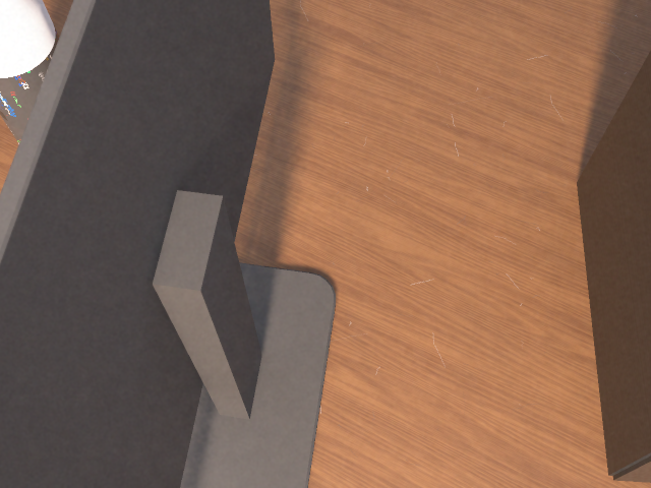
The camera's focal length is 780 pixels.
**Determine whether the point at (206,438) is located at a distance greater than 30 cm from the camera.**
Yep.

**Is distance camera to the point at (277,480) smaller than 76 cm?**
Yep.

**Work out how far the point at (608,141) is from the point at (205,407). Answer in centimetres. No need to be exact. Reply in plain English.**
It comes to 40 cm.

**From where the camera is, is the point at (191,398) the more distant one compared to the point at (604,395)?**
Nope.

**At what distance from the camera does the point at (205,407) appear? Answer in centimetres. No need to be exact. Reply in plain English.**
It's roughly 63 cm from the lens.

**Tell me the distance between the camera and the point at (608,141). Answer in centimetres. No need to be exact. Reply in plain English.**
It's roughly 65 cm from the lens.

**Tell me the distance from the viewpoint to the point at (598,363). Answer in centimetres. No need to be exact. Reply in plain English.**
Depth: 65 cm.

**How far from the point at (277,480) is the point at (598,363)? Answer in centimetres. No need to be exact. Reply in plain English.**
roughly 28 cm

